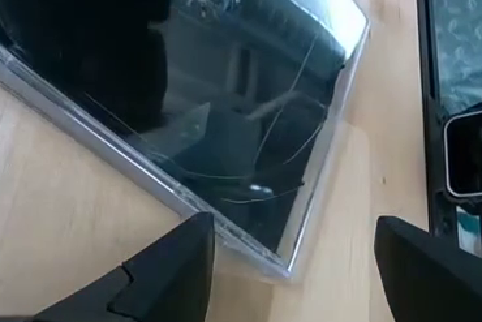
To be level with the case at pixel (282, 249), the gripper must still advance 10 mm.
